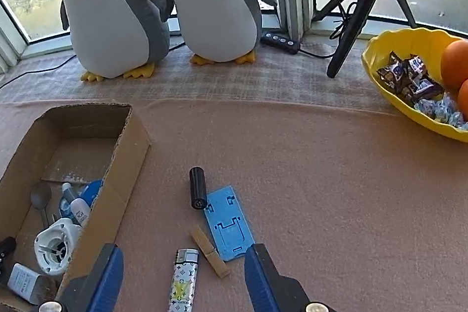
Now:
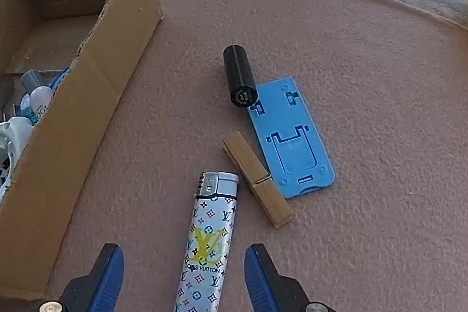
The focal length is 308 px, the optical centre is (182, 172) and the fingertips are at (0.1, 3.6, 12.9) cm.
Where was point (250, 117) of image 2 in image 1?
[205, 215]
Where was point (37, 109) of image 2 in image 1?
[76, 213]
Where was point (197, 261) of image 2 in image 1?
[176, 298]
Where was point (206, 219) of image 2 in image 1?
[180, 275]
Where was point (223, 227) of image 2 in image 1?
[190, 279]
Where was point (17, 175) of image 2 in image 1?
[73, 256]
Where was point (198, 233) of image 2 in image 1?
[176, 283]
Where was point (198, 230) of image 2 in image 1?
[176, 282]
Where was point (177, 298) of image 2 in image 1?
out of view
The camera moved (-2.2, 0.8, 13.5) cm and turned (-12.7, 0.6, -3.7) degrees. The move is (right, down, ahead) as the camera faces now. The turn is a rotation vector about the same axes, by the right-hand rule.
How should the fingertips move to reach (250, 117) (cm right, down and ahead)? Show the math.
In image 1: (205, 215)
Lens distortion: small
Corrected for the turn = (205, 215) rotated by (12.7, -0.6, 3.7) degrees = (201, 148)
Disparity in x = 201 − 250 = -49 px
Pixels from centre = 201 − 182 = 19 px
Depth = (focal length × move right − pixels from centre × move ahead) / disparity = (308 × (-2.2) − 19 × 13.5) / (-49) = (-677.6 − 256.5) / (-49) = -934.1 / (-49) = 19.1 cm
Right of the camera = (x − centre x) × depth / focal length = (250 − 182) × 19.1 / 308 = 4.2 cm
Down from the camera = (y − centre y) × depth / focal length = (117 − 172) × 19.1 / 308 = -3.4 cm
Offset = (right, down, depth) − fingertips = (4.2, -3.4, 19.1) − (0.1, 3.6, 12.9) = (4.1, -7.0, 6.2) cm
Between the fingers? no
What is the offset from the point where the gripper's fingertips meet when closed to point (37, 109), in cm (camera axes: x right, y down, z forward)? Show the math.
In image 1: (76, 213)
Lens distortion: too large to triangulate
Estimated depth ≈ 18.9 cm
Right of the camera ≈ -9.9 cm
Down from the camera ≈ -4.3 cm
Offset = (right, down, depth) − fingertips = (-9.9, -4.3, 18.9) − (0.1, 3.6, 12.9) = (-10.0, -7.9, 6.0) cm
Between the fingers? no
